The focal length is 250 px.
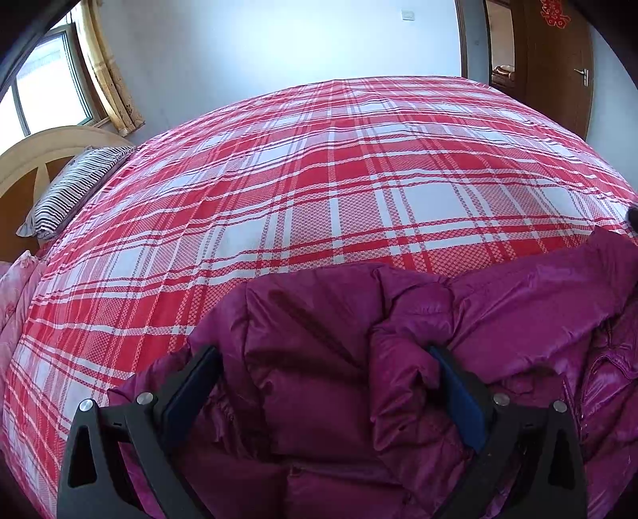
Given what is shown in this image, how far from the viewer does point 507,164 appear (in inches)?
7.78

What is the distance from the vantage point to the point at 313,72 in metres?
1.364

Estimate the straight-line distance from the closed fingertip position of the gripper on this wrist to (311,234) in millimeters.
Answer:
82

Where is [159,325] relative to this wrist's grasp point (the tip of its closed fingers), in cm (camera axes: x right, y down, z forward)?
(-12.8, 0.6, 3.0)

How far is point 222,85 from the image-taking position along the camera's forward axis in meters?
1.360

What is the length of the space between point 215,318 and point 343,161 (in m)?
0.204

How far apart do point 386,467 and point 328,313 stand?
66 mm

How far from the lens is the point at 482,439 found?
4.8 cm

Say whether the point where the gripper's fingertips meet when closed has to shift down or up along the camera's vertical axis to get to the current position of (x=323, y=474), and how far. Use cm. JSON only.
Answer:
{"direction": "down", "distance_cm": 3.8}

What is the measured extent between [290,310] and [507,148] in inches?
13.64

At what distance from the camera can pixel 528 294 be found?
3.59 inches

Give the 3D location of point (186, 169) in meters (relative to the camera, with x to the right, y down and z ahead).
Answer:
(-0.237, -0.185, 0.355)

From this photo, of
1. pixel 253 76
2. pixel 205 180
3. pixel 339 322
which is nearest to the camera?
pixel 339 322

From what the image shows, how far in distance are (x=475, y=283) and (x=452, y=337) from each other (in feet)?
0.103

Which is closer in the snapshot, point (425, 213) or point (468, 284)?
point (468, 284)

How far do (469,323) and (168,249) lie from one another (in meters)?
0.259

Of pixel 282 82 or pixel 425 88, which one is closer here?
pixel 425 88

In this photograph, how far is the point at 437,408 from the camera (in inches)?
3.05

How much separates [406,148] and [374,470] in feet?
0.914

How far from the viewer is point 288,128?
36.1 cm

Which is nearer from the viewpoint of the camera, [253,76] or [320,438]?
[320,438]

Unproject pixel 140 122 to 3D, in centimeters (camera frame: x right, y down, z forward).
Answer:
(-115.9, -97.3, 101.5)

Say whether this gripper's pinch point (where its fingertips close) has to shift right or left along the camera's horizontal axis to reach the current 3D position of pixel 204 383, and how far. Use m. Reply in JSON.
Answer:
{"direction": "left", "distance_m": 0.044}

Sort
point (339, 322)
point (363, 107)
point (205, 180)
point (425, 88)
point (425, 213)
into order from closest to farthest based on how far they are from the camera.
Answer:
point (339, 322), point (425, 213), point (205, 180), point (363, 107), point (425, 88)

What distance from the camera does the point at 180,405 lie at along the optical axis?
0.064m

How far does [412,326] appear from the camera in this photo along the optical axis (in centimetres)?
9.5

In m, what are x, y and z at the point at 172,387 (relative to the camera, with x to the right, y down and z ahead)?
(-0.051, 0.039, 0.067)
